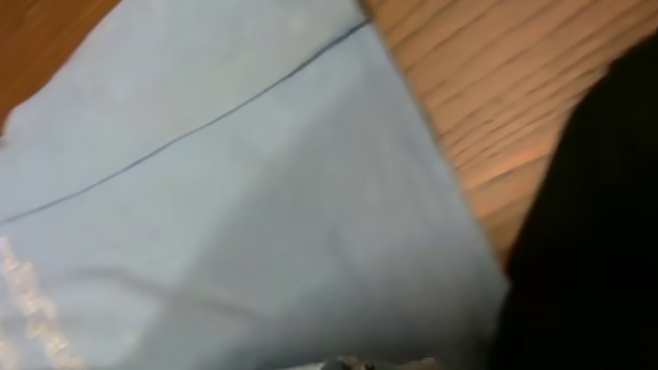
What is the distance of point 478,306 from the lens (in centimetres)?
20.0

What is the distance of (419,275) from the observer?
209mm

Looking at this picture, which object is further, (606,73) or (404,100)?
(404,100)

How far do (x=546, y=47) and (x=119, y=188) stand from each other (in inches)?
8.68

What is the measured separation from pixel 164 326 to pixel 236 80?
135mm

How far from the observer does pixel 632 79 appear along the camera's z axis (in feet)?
0.548

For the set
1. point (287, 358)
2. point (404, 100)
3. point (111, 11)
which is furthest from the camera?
point (111, 11)

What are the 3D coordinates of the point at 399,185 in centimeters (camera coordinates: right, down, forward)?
(3.0, 0.0, 21.1)

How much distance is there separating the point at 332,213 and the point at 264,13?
0.316 ft

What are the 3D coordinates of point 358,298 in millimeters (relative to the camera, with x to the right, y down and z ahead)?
(13, 51, 221)

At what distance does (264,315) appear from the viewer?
24.2cm

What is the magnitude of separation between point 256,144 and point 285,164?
0.059 feet

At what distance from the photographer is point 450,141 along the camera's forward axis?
0.201m

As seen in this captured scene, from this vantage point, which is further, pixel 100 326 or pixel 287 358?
pixel 100 326

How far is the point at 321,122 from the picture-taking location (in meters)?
0.224

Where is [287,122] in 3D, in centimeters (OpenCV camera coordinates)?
(-1.9, -2.8, 23.1)

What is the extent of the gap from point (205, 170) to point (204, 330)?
8.3 cm

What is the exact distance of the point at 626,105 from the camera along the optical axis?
0.167m

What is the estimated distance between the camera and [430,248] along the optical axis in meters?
0.207

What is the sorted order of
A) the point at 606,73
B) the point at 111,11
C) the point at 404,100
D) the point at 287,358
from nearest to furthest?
the point at 606,73
the point at 404,100
the point at 287,358
the point at 111,11

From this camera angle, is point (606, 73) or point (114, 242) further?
point (114, 242)

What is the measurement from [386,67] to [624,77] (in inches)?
3.53

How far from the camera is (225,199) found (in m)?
0.247
